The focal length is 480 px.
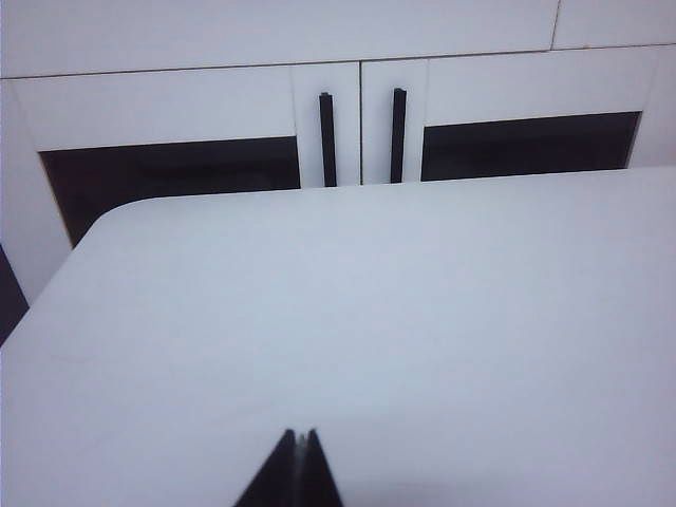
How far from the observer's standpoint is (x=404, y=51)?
1.593 ft

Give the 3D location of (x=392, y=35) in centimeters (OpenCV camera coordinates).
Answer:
(4.5, -21.7, 47.6)

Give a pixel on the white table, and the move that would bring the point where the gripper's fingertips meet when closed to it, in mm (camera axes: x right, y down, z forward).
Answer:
(370, 318), offset (24, 4, 219)

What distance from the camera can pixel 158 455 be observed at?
22.9cm

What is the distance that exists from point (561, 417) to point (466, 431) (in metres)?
0.050

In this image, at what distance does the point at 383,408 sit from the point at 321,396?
34 mm

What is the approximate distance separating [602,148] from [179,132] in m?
0.484

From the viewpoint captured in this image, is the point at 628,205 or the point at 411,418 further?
the point at 628,205

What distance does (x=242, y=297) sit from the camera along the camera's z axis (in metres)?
0.337

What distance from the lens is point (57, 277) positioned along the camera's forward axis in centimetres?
36.5

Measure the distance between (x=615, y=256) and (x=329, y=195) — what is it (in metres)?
0.258

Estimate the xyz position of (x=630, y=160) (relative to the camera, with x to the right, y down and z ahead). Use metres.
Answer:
(0.344, -0.115, 0.587)

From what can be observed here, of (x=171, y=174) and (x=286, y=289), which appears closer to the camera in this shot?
(x=286, y=289)

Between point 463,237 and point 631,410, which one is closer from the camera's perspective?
point 631,410

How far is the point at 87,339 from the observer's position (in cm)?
30.2

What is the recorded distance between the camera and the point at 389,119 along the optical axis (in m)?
0.519

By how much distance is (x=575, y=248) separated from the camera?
383mm

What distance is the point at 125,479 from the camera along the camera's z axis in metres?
0.219
